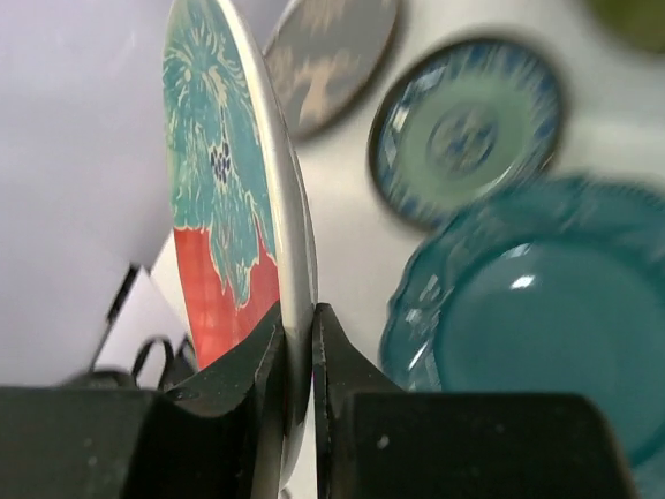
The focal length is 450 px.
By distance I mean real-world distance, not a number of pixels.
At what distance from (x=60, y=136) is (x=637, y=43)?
23.35 inches

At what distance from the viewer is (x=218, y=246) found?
0.766 ft

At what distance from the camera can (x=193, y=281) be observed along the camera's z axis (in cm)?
27.8

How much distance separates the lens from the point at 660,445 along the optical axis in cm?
20.5

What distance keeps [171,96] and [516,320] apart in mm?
241

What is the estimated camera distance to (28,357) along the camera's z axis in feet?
2.10

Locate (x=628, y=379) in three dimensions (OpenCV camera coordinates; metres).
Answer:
(0.147, 0.065, 0.223)

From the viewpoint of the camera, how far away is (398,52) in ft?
1.41

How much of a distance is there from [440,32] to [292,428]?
384 mm

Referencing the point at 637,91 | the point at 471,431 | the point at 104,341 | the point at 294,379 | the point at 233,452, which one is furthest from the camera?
the point at 104,341

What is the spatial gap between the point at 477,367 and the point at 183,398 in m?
0.24

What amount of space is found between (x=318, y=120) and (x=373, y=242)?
0.16 metres

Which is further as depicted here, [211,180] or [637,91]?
[637,91]

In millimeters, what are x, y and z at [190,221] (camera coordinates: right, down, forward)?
(-84, -16, 267)

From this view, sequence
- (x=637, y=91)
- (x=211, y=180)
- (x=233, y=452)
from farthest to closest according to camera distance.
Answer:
(x=637, y=91) > (x=211, y=180) > (x=233, y=452)

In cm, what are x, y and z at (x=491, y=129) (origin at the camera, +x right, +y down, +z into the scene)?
(11.5, -8.6, 33.0)

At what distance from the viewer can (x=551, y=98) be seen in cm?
30.1

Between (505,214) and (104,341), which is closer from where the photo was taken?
(505,214)

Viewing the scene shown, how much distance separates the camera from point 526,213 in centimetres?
27.8

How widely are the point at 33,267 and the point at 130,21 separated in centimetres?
34.6

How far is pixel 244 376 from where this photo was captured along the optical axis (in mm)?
85

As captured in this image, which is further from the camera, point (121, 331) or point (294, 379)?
point (121, 331)

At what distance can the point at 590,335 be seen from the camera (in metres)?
0.24
